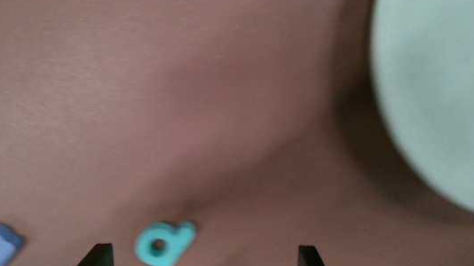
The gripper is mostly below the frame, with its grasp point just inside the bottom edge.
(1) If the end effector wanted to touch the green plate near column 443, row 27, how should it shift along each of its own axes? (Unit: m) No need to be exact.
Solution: 0.13m to the right, 0.11m up and 0.04m forward
